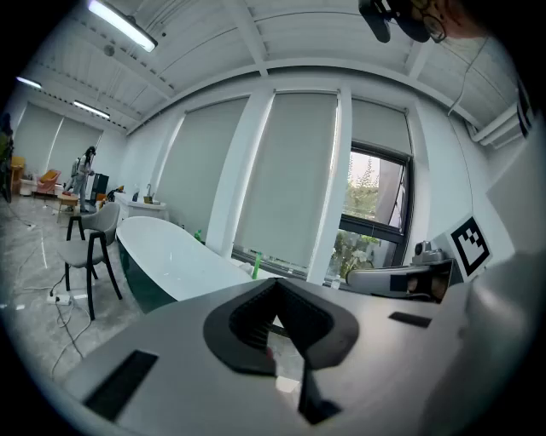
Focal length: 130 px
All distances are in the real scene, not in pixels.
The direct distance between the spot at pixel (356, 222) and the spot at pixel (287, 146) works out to 96.8 cm.
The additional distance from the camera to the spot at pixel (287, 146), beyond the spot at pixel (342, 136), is 30.4 cm.
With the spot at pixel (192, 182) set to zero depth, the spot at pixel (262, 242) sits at -31.5 cm.
